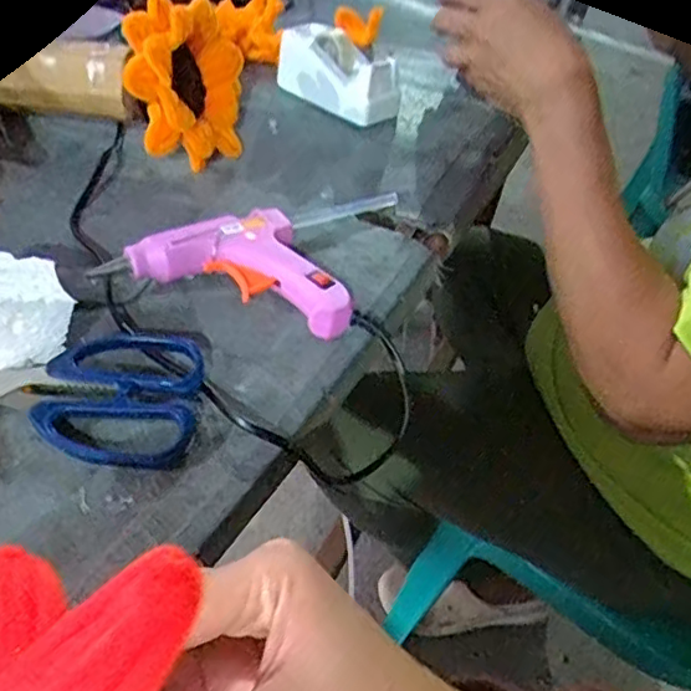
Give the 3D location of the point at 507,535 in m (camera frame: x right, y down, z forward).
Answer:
(0.163, 0.191, 0.705)

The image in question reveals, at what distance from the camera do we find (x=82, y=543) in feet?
0.96

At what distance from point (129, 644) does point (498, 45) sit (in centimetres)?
49.5

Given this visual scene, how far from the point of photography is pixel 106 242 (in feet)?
1.42

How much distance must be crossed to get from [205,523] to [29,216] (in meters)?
0.25

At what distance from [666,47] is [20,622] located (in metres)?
0.79

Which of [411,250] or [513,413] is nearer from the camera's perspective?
[411,250]

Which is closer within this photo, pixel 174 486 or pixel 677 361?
pixel 174 486

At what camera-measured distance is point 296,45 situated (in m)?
0.55

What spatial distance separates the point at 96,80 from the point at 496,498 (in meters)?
0.51

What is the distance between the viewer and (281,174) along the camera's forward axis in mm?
498

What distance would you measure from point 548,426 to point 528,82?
0.32m

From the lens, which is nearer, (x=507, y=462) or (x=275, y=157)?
(x=275, y=157)

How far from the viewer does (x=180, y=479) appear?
0.32 meters

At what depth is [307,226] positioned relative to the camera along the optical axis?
18.45 inches

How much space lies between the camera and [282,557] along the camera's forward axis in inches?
8.52

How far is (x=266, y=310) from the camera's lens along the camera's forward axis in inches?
15.93

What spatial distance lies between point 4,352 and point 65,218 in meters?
0.13

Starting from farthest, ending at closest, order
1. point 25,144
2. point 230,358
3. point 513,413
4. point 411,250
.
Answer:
point 513,413
point 25,144
point 411,250
point 230,358

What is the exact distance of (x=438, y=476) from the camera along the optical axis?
71.6cm

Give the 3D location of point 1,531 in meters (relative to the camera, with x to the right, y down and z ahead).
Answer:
(-0.143, 0.077, 0.292)

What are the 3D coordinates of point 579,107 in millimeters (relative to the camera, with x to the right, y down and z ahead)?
(158, -160, 471)

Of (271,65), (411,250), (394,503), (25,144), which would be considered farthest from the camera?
(394,503)
